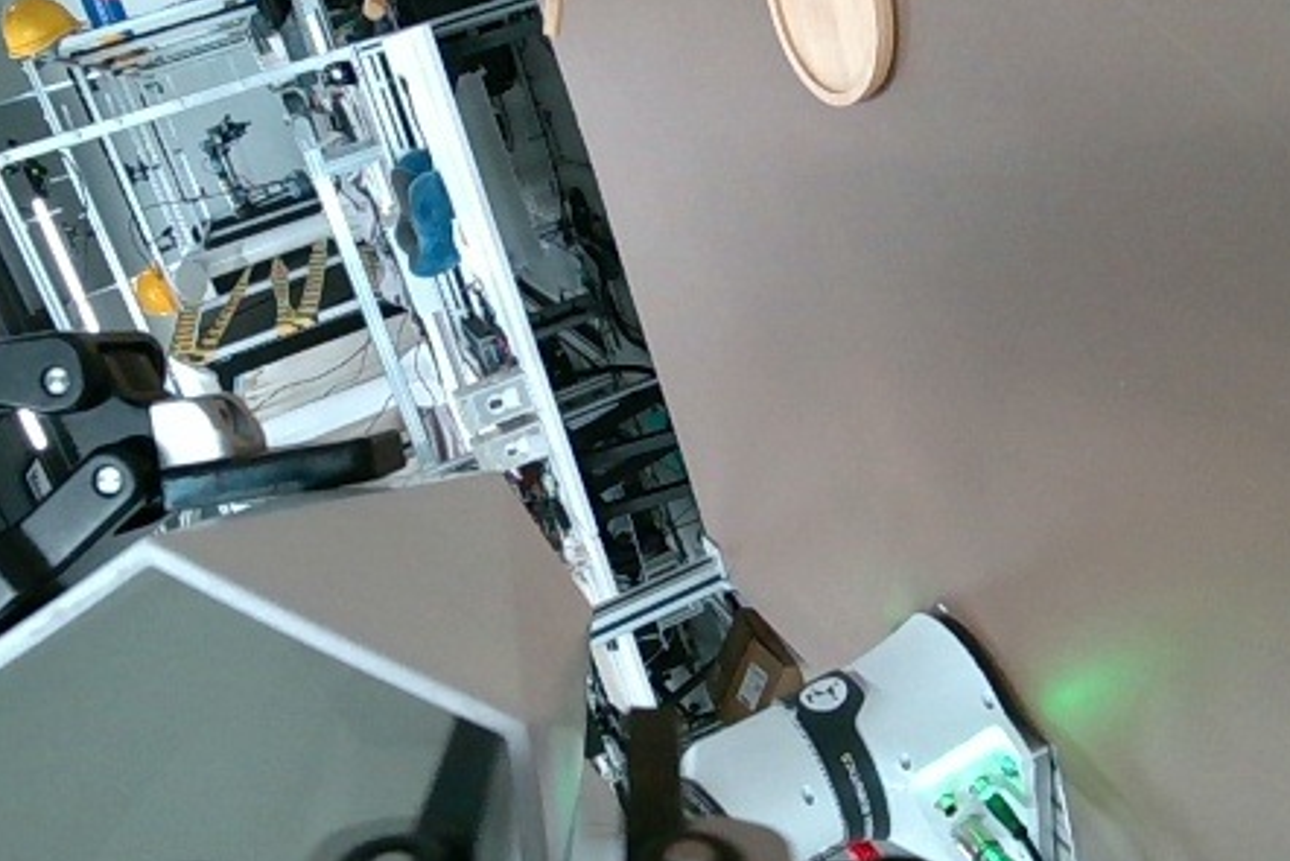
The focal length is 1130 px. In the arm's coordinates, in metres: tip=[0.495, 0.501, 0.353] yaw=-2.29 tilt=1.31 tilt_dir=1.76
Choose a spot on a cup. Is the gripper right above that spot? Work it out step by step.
Cup: pixel (132, 763)
Where the gripper would land: (563, 768)
Error right in the picture ~ -0.028 m
Error up in the picture ~ -0.005 m
Picture right, in the arm's axes = (cos(yaw), sin(yaw)) = (cos(-2.29), sin(-2.29)) = (-0.659, -0.752)
Picture up, in the arm's axes = (-sin(yaw), cos(yaw)) = (0.752, -0.659)
Move = error right * picture right + error up * picture up = -0.028 * (-0.659, -0.752) + (-0.005) * (0.752, -0.659) = (0.015, 0.024) m
Target = tip + move = (0.495, 0.501) + (0.015, 0.024) = (0.510, 0.525) m
Length of the move = sqrt(0.015**2 + 0.024**2) = 0.028 m
Lined up (within 0.02 m)? 0.028 >= 0.02, so no
